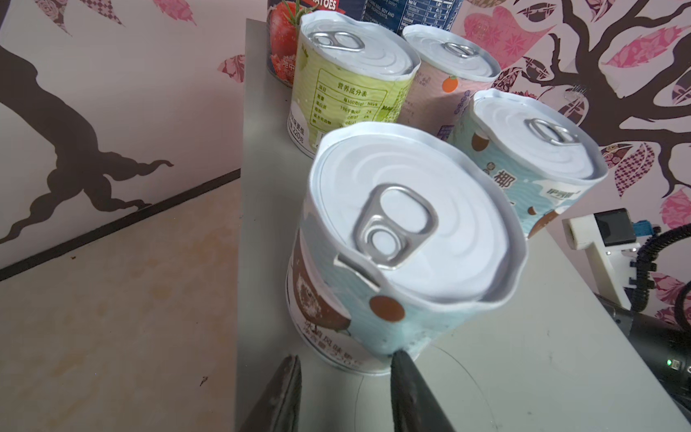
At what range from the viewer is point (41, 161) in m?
0.386

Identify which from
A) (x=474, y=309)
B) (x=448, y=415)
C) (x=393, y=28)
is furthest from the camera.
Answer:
(x=393, y=28)

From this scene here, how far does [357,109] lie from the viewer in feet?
0.510

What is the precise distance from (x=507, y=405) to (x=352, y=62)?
0.168 metres

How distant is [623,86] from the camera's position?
0.442 metres

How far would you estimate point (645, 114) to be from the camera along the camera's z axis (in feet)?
1.442

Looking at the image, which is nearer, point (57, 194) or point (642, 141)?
point (57, 194)

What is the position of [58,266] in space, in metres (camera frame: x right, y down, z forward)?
(-0.440, 0.072, 0.419)

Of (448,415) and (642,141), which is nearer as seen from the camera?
(448,415)

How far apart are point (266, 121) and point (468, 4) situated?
1.814 feet

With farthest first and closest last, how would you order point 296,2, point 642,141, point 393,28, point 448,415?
point 642,141 > point 393,28 > point 296,2 > point 448,415

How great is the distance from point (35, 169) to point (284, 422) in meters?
0.538

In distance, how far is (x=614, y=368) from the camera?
0.145 m

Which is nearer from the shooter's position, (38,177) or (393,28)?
(393,28)

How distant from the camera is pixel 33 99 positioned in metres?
0.343

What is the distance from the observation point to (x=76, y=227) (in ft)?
1.524

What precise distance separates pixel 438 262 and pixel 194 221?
54.8cm

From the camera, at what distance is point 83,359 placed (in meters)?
0.363

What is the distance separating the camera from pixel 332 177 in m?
0.088

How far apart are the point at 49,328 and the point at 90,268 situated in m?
0.086

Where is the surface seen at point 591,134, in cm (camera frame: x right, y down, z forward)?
(44.0, -13.6, 49.3)

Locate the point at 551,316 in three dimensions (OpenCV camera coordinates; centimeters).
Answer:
(11.5, 5.2, 15.5)

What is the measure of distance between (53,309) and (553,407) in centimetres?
57.1
